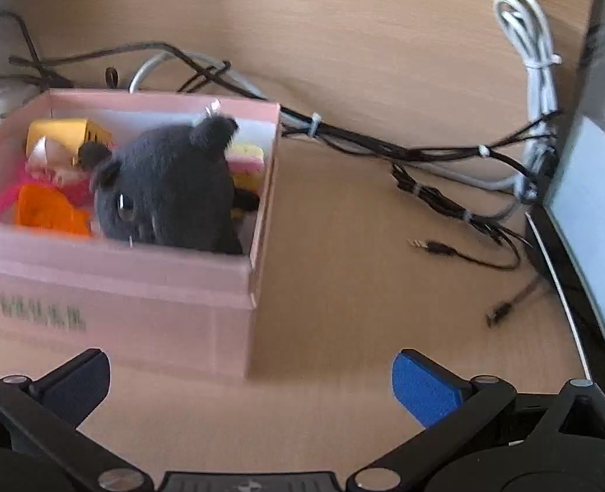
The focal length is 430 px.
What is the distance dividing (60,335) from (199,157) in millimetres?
106

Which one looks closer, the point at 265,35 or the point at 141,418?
the point at 141,418

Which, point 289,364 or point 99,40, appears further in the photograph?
point 99,40

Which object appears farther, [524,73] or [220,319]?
[524,73]

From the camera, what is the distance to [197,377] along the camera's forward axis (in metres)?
0.191

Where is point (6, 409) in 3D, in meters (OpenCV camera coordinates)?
(-0.056, 0.032, 0.065)

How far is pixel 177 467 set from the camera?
6.06 inches

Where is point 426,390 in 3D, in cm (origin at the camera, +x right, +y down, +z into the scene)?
(3.4, 3.8, 10.9)

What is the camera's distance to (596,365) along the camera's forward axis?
0.634 ft

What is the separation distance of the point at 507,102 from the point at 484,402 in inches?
14.10

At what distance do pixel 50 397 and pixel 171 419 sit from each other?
0.316 feet

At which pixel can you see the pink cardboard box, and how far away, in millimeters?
(104, 287), 158 millimeters

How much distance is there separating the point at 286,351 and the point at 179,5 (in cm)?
34.8

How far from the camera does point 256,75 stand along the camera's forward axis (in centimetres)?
39.9

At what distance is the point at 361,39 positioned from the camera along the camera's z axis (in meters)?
0.362

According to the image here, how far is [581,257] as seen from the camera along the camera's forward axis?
252 millimetres

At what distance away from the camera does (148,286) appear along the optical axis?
0.526 ft

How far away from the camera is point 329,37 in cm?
36.6
